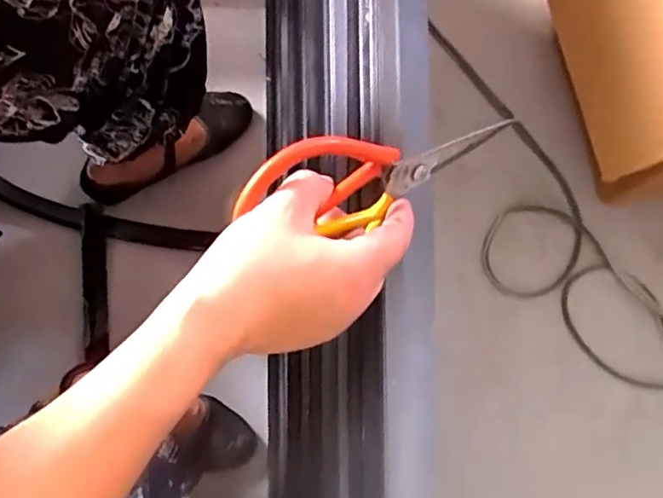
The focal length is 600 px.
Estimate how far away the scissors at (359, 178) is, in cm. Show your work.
Edge pixels: (231, 218), (512, 122)
Real size across the line of sight ~ 17.4 cm
Apparent size = sqrt((512 - 231)**2 + (218 - 122)**2) = 297 px
Distance = focal length * real size / apparent size = 600 * 17.4 / 297 = 35.2 cm
